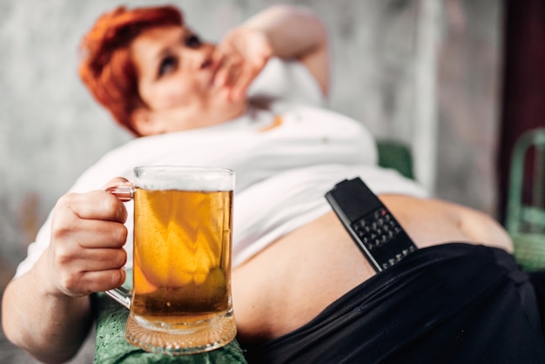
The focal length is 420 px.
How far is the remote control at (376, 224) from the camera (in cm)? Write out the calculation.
Opposite edges: (340, 181), (398, 262)
True span across the line of sight ≈ 17.1 cm
Span in the image = sqrt((398 - 340)^2 + (262 - 181)^2) = 100 px
Distance from the camera = focal length * true span / span in the image = 420 * 17.1 / 100 = 71.8 cm
